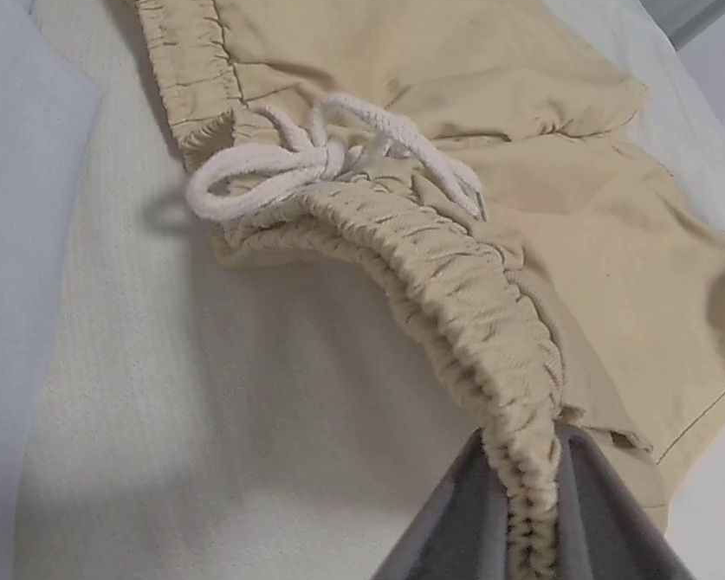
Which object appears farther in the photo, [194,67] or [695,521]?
[695,521]

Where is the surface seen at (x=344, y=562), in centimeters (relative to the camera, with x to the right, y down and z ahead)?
(-1.0, 8.4, 13.6)

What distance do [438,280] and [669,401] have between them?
0.719ft

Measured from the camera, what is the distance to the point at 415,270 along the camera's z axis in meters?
0.087

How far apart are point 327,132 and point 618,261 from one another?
0.695ft

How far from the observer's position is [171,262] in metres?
0.150

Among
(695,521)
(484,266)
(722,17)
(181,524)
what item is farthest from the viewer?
(722,17)

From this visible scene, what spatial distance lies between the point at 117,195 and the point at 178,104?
3.9 centimetres

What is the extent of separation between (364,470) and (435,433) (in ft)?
0.099

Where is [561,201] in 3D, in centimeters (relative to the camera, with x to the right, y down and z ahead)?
(11.7, -5.1, 24.6)

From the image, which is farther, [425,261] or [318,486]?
[318,486]

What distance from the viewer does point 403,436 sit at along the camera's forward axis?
160 millimetres

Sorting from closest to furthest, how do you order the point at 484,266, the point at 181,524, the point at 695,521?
the point at 484,266
the point at 181,524
the point at 695,521

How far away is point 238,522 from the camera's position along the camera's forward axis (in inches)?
5.08

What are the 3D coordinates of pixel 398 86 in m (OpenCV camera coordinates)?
(0.014, -0.103, 0.216)

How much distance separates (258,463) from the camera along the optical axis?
13.8cm

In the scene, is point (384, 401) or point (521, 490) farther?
point (384, 401)

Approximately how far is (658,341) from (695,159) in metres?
0.422

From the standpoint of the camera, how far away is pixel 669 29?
1516 millimetres

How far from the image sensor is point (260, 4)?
0.542 feet

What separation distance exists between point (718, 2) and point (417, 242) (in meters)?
2.365

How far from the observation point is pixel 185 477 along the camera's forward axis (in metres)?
0.128

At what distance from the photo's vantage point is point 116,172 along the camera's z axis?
15.0 centimetres
